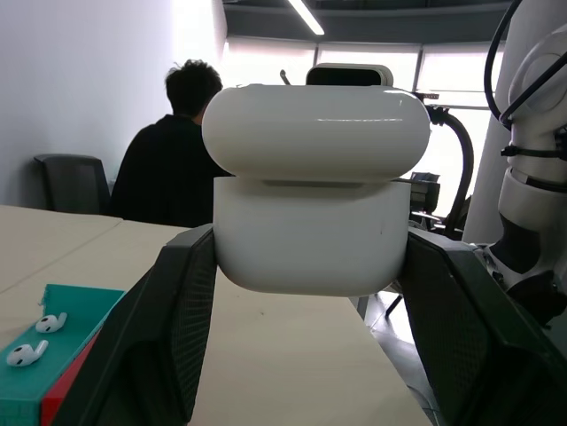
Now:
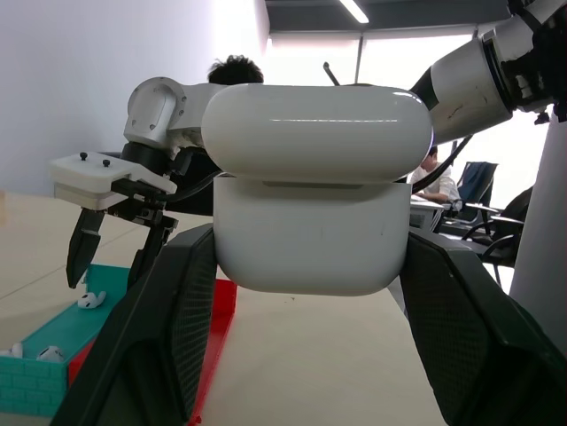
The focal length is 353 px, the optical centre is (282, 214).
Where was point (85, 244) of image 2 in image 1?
moved
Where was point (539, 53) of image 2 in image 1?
moved
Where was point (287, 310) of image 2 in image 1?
[254, 325]
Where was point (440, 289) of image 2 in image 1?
on the gripper
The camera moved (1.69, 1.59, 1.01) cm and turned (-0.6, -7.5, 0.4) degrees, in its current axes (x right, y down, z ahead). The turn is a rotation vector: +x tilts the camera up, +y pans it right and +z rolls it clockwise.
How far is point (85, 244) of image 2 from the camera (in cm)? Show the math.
Match in image 1: it moved, so can't triangulate
Depth ~ 28.6 cm
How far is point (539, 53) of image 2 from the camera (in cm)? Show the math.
Match in image 1: it moved, so can't triangulate
Depth ~ 25.0 cm
